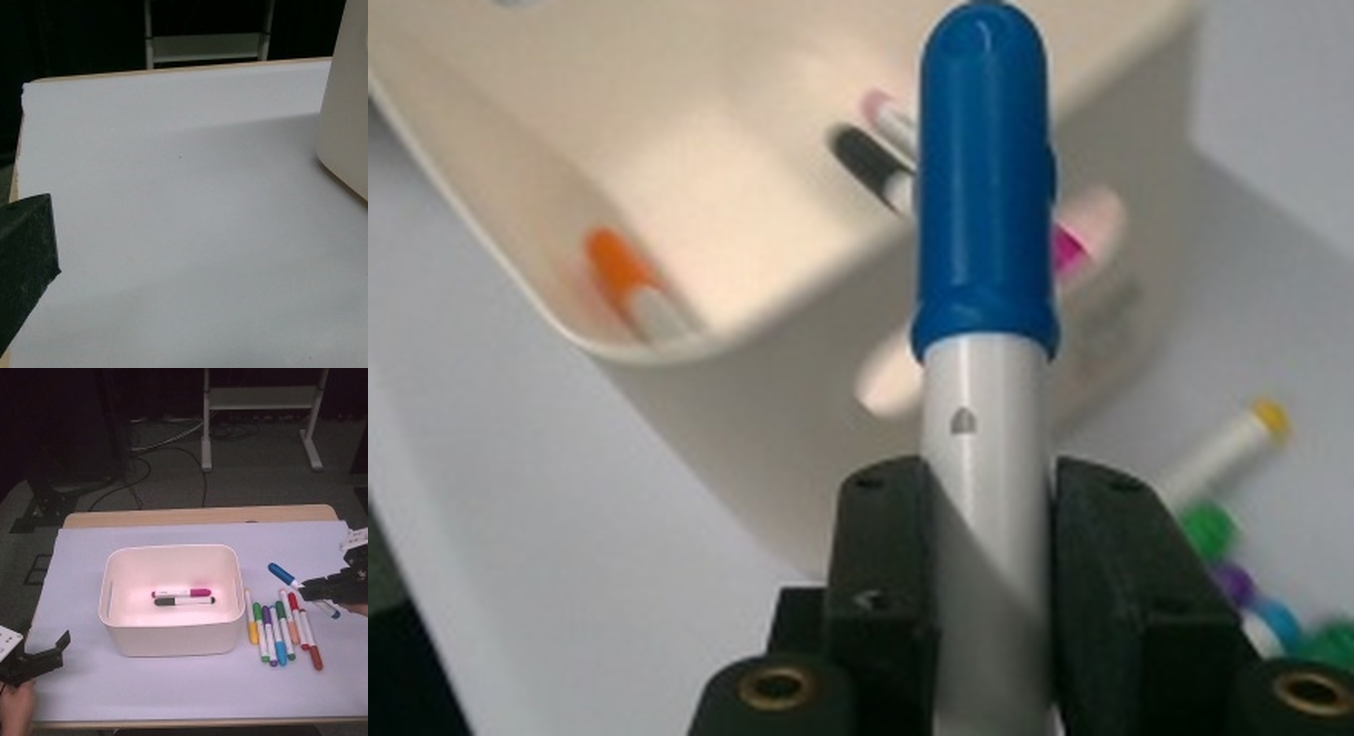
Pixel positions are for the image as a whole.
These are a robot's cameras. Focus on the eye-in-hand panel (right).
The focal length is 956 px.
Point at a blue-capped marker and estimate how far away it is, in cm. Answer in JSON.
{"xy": [984, 225], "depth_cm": 11.7}
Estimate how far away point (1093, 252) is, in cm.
25.3
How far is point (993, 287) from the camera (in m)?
0.113
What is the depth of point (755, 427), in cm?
22.0
